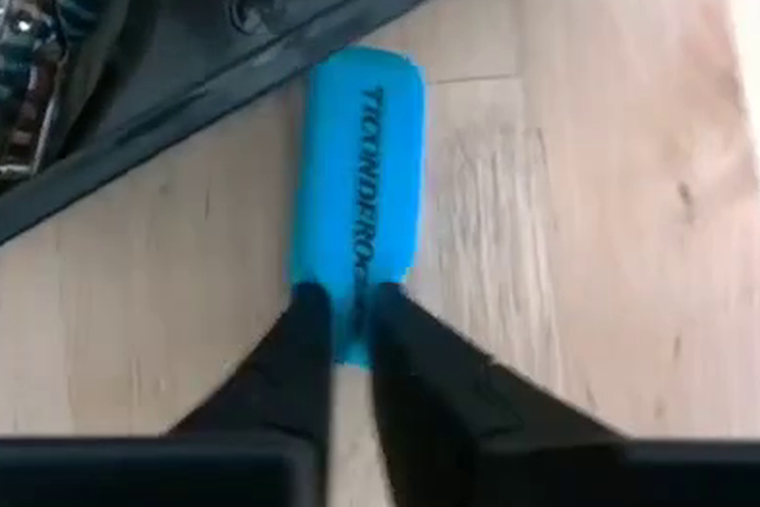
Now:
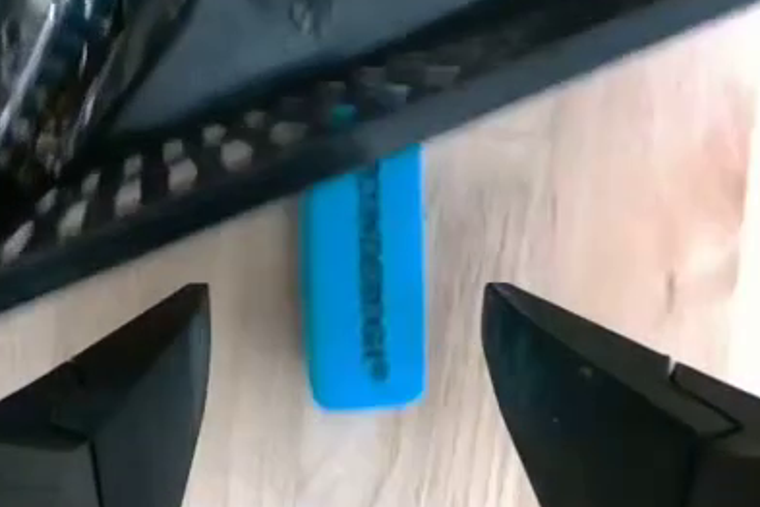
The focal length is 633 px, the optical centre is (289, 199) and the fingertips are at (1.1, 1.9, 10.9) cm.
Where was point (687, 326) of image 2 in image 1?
[714, 233]
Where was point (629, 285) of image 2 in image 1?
[640, 203]
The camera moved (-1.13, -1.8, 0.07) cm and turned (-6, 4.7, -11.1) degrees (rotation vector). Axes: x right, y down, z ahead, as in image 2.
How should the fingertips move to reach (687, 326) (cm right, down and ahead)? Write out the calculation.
Same point in image 1: (714, 233)
Lens distortion: small
Corrected for the turn = (714, 233) rotated by (6, -4.7, 11.1) degrees = (633, 239)
Parallax in y = 239 - 326 = -87 px
Pixels from centre = 239 - 199 = 40 px
Depth = (focal length × move down - pixels from centre × move ahead) / parallax = (633 × (-1.8) - 40 × 0.07) / (-87) = (-1139.4 - 2.8) / (-87) = -1142.2 / (-87) = 13.1 cm
Right of the camera = (x - centre x) × depth / focal length = (687 - 289) × 13.1 / 633 = 8.2 cm
Down from the camera = (y - centre y) × depth / focal length = (326 - 199) × 13.1 / 633 = 2.6 cm
From the fingertips = (right, down, depth) - fingertips = (8.2, 2.6, 13.1) - (1.1, 1.9, 10.9) = (7.1, 0.7, 2.2) cm
Between the fingers? no
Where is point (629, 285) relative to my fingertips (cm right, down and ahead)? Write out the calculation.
Same point in image 1: (640, 203)
Lens distortion: small
Corrected for the turn = (640, 203) rotated by (6, -4.7, 11.1) degrees = (574, 198)
Parallax in y = 198 - 285 = -87 px
Pixels from centre = 198 - 199 = -1 px
Depth = (focal length × move down - pixels from centre × move ahead) / parallax = (633 × (-1.8) - (-1) × 0.07) / (-87) = (-1139.4 - (-0.07)) / (-87) = -1139.33 / (-87) = 13.1 cm
Right of the camera = (x - centre x) × depth / focal length = (629 - 289) × 13.1 / 633 = 7.0 cm
Down from the camera = (y - centre y) × depth / focal length = (285 - 199) × 13.1 / 633 = 1.8 cm
From the fingertips = (right, down, depth) - fingertips = (7.0, 1.8, 13.1) - (1.1, 1.9, 10.9) = (5.9, -0.1, 2.2) cm
Between the fingers? no
